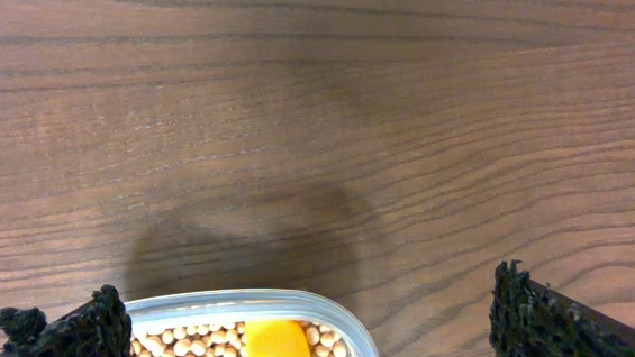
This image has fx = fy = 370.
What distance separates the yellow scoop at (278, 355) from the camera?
6.4 in.

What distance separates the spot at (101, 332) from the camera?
3.2 in.

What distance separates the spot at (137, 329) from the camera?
6.1 in.

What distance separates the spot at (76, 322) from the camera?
2.9 in.

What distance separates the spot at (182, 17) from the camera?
8.8 in.

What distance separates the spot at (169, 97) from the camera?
8.7 in.

